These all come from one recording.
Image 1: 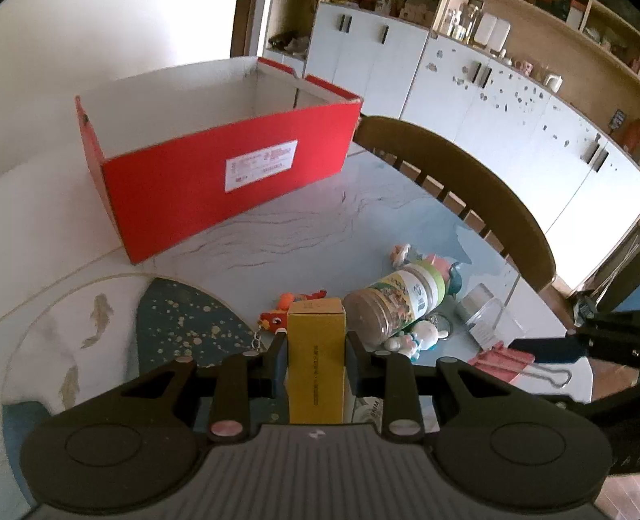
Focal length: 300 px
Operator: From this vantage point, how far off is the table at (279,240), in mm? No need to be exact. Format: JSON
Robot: {"value_mm": 284}
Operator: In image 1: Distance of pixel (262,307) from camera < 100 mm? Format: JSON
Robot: {"value": false}
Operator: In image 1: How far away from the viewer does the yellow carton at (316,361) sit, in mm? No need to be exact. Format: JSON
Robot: {"value_mm": 144}
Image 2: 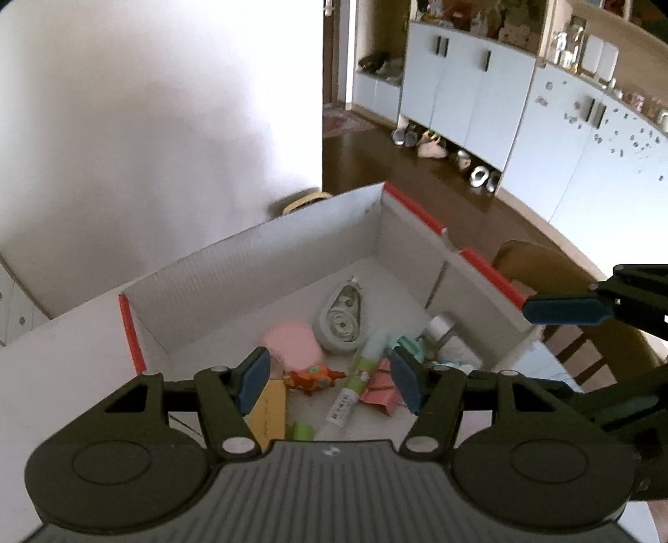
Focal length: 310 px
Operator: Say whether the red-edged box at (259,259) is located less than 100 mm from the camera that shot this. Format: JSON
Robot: {"value": false}
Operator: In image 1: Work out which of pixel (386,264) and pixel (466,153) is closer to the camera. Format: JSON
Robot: {"value": "pixel (386,264)"}
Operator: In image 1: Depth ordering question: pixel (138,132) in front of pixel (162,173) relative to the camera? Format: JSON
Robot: {"value": false}
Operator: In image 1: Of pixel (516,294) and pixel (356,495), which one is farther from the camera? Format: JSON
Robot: {"value": "pixel (516,294)"}
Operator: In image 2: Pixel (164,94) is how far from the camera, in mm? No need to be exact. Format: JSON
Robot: {"value_mm": 679}
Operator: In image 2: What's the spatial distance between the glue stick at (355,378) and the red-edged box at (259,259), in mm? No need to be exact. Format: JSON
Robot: {"value_mm": 140}
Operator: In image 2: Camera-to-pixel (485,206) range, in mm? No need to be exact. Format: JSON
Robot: {"value_mm": 1726}
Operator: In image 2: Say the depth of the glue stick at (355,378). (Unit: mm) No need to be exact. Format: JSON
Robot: {"value_mm": 269}
